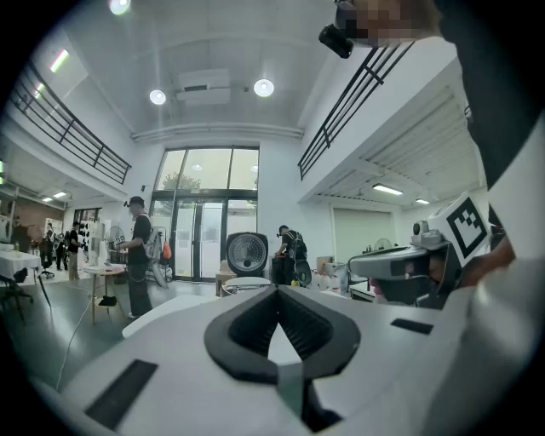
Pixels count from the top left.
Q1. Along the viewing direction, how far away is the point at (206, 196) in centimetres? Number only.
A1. 365

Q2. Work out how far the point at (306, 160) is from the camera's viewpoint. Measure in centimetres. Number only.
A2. 351

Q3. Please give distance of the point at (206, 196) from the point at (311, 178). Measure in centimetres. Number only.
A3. 309

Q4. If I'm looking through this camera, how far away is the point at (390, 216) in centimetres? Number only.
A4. 451

